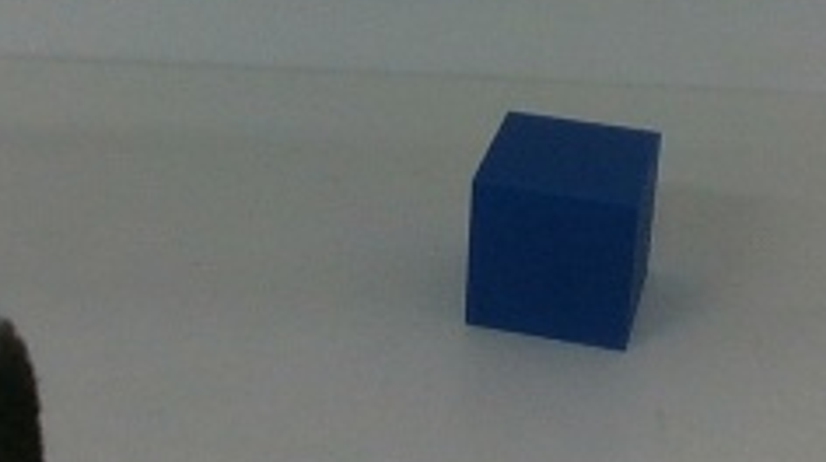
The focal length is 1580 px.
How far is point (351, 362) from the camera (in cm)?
46.8
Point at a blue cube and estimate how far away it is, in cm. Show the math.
Location: (568, 173)
Edge pixels: (544, 335), (575, 120)
Size in pixels = √((575 - 544)² + (335 - 120)²) = 217 px
Actual size ≈ 6.7 cm
Distance from the camera = focal length · actual size / size in pixels = 1580 · 6.7 / 217 = 48.8 cm
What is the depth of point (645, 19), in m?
0.65
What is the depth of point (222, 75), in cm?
65.6
